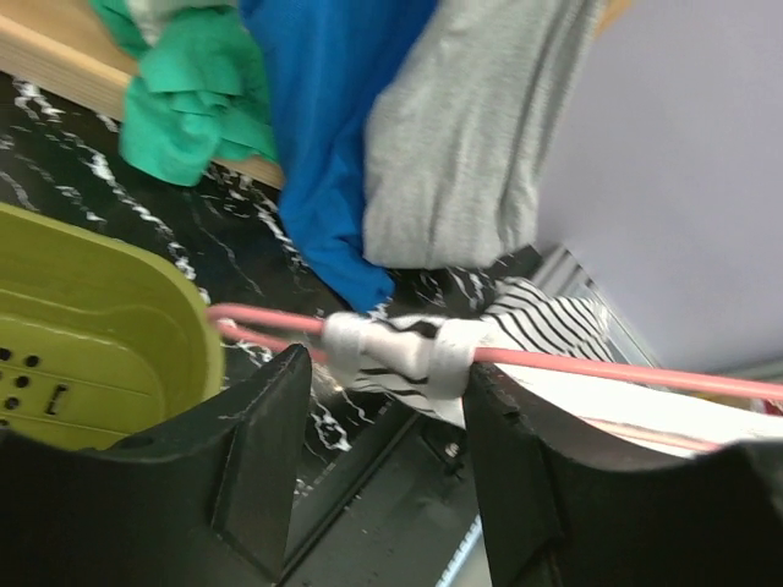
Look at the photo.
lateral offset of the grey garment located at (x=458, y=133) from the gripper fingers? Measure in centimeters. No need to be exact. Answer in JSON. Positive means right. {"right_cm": 6}
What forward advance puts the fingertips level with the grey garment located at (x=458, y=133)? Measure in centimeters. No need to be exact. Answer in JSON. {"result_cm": 36}
